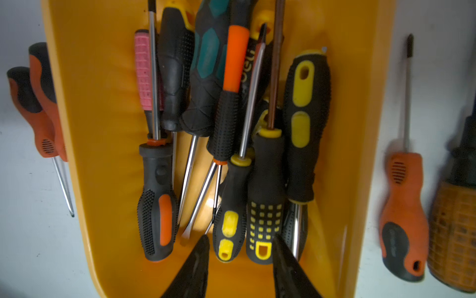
Q: Based on the wrist camera image, which vertical direction must the end effector shift to point directly at the storage box located at (98, 129)?
=> Up.
From the fingertips, how far forward (along the gripper axis) is the storage box located at (98, 129)?
=> 0.040 m.
If I wanted my jaws lined up with the storage box located at (98, 129), how far would I slide sideways?
=> Left by 0.093 m.
